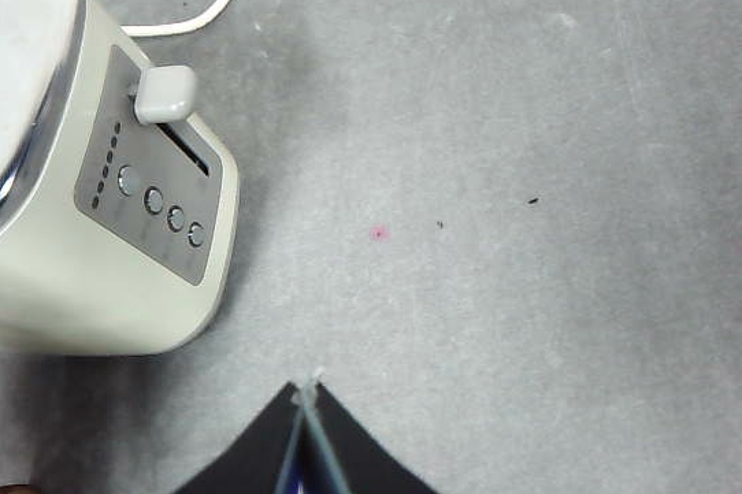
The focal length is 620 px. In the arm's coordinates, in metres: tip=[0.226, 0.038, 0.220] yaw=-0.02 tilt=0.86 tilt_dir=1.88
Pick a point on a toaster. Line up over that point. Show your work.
Toaster: pixel (52, 190)
Spot straight below the gripper: (453, 489)
Error right in the picture ~ -0.124 m
Error up in the picture ~ 0.099 m
Picture right, in the arm's axes = (cos(yaw), sin(yaw)) = (cos(-0.02), sin(-0.02)) = (1.000, -0.020)
Picture up, in the arm's axes = (-sin(yaw), cos(yaw)) = (0.020, 1.000)
Move = error right * picture right + error up * picture up = -0.124 * (1.000, -0.020) + 0.099 * (0.020, 1.000) = (-0.122, 0.101) m
Target = tip + move = (0.226, 0.038) + (-0.122, 0.101) = (0.104, 0.139) m
Length of the move = sqrt((-0.122)**2 + 0.101**2) = 0.158 m
Already lined up (within 0.02 m)? 0.158 >= 0.02, so no
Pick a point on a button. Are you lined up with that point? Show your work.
Button: pixel (154, 200)
Spot straight below the gripper: (453, 489)
Error right in the picture ~ -0.118 m
Error up in the picture ~ 0.126 m
Picture right, in the arm's axes = (cos(yaw), sin(yaw)) = (cos(-0.02), sin(-0.02)) = (1.000, -0.020)
Picture up, in the arm's axes = (-sin(yaw), cos(yaw)) = (0.020, 1.000)
Move = error right * picture right + error up * picture up = -0.118 * (1.000, -0.020) + 0.126 * (0.020, 1.000) = (-0.115, 0.128) m
Target = tip + move = (0.226, 0.038) + (-0.115, 0.128) = (0.111, 0.166) m
Length of the move = sqrt((-0.115)**2 + 0.128**2) = 0.172 m
Lined up (within 0.02 m)? 0.172 >= 0.02, so no
